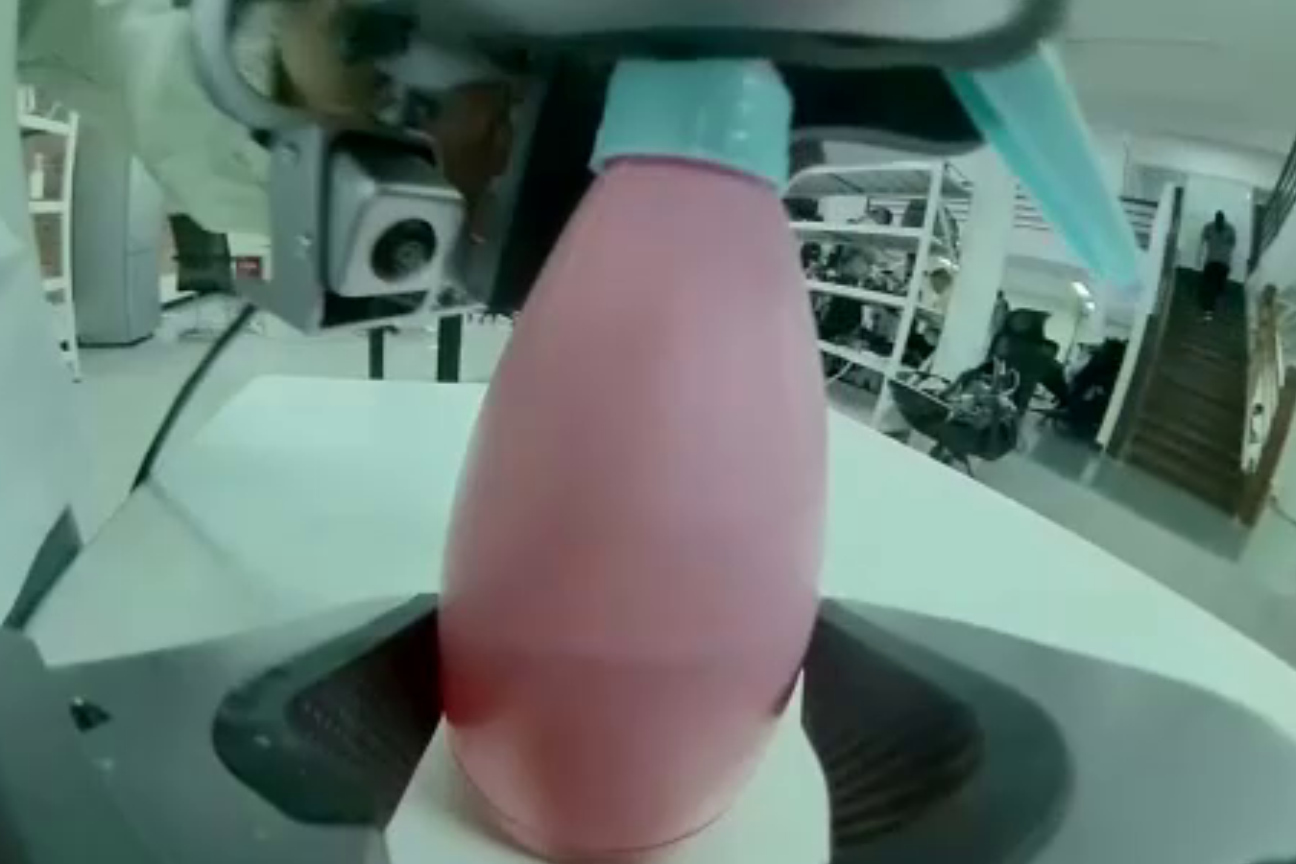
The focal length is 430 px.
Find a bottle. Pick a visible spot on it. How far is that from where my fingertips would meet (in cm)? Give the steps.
Where the fingertips would meet: at (587, 598), depth: about 10.7 cm
Bottle: at (635, 557), depth: about 5.4 cm
Forward = object depth - fingertip depth = 5.4 - 10.7 = -5.3 cm
Right of the fingertips: about 1.0 cm
Down from the fingertips: about -3.2 cm
Distance = sqrt(forward^2 + right^2 + down^2) = sqrt((-5.3)^2 + 1.0^2 + (-3.2)^2) = 6.3 cm
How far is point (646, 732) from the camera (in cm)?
5.5
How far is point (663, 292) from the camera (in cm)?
5.7
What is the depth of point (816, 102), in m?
0.065
